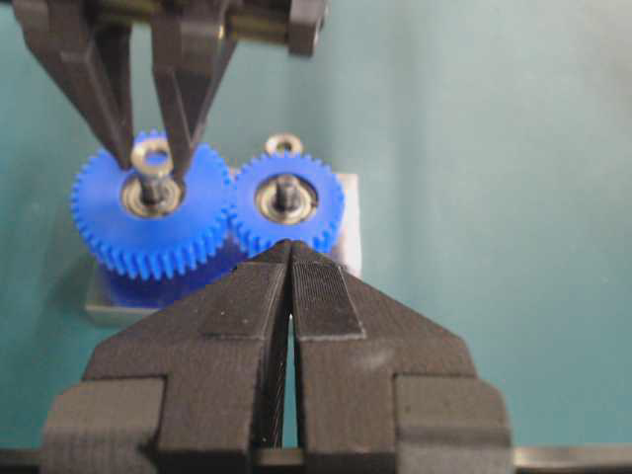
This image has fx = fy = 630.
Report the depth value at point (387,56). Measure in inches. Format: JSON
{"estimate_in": 19}
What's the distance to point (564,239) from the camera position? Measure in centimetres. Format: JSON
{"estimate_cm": 40}
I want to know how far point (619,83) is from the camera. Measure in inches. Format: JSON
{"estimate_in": 19}
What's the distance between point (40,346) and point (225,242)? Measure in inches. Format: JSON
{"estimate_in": 5}
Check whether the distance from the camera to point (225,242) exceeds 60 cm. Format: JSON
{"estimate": false}
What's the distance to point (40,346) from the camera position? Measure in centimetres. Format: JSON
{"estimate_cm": 35}
